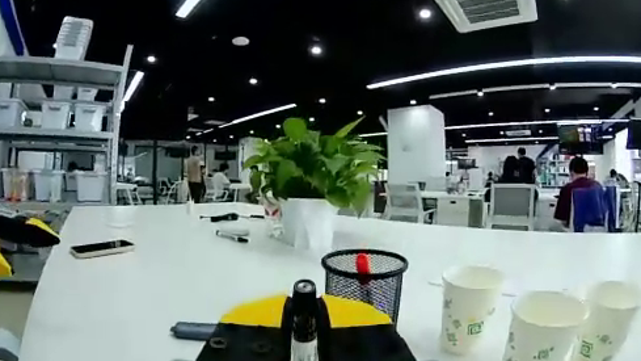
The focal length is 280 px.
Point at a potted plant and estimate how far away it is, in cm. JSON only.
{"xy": [313, 172], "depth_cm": 65.2}
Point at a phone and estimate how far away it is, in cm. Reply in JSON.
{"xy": [118, 246], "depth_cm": 54.3}
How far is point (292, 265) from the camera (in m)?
0.548
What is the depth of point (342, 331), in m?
0.075
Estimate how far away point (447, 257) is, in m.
0.548
